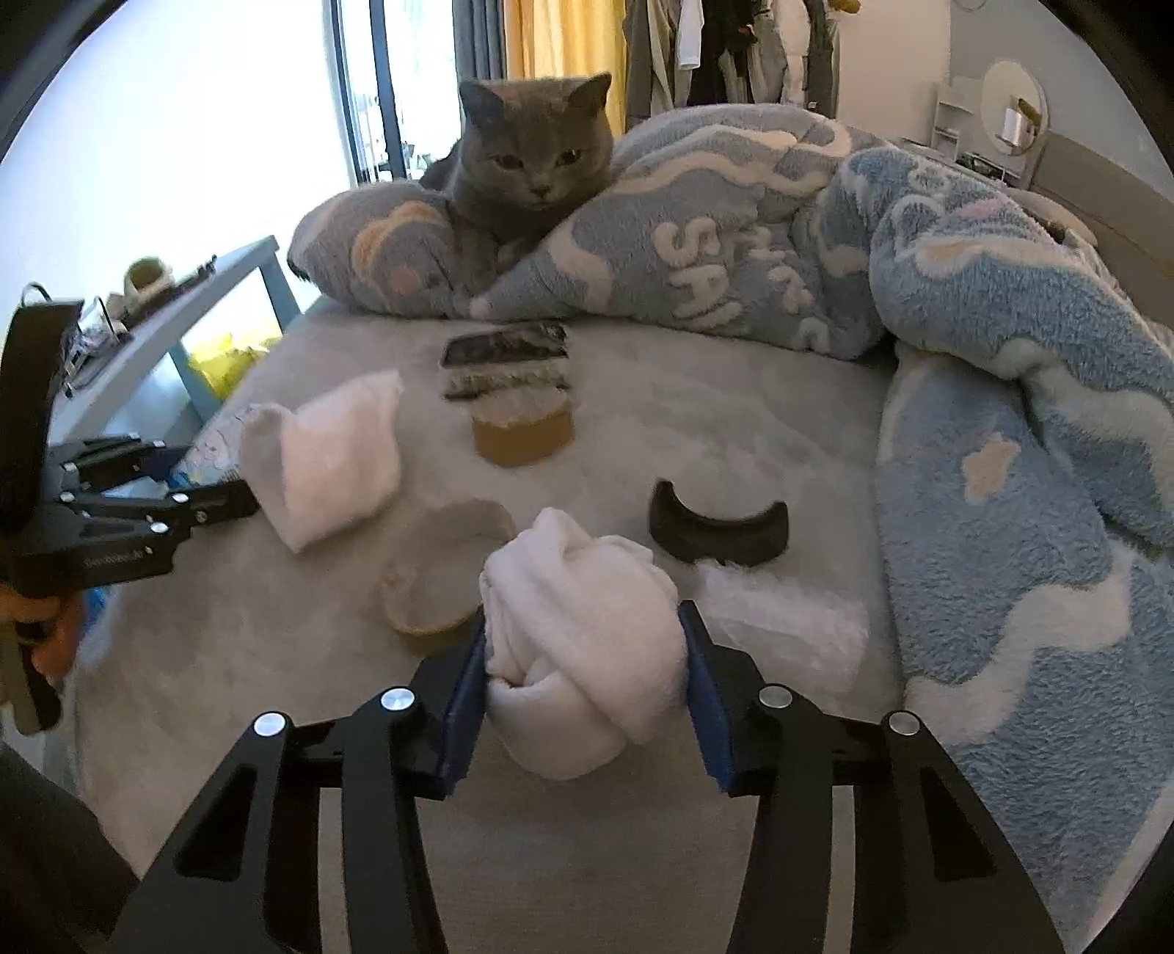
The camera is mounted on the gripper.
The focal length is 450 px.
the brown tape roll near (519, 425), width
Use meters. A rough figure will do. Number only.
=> 0.04
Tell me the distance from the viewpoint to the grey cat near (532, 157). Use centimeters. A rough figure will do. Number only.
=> 23
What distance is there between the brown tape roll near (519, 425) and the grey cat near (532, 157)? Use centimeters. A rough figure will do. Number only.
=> 19
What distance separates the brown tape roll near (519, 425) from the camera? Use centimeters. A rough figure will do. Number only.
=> 19
